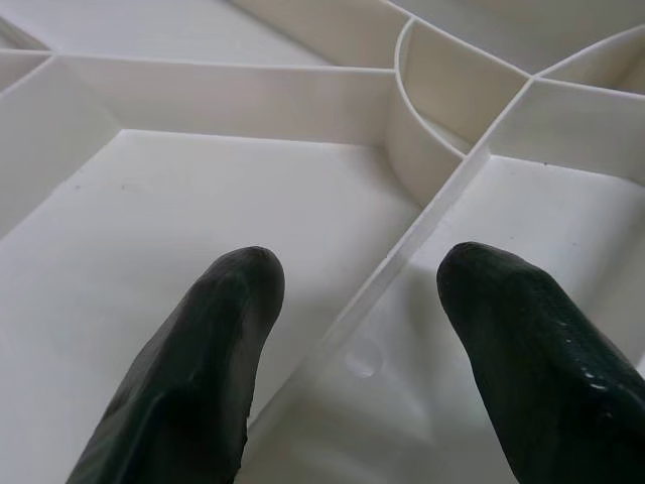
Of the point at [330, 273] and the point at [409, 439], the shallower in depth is the point at [409, 439].
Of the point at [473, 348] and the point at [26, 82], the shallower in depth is the point at [473, 348].
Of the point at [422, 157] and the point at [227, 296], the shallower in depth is the point at [227, 296].
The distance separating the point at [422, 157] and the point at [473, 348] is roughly 7.0 centimeters.
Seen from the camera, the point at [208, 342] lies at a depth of 6.2 centimeters.
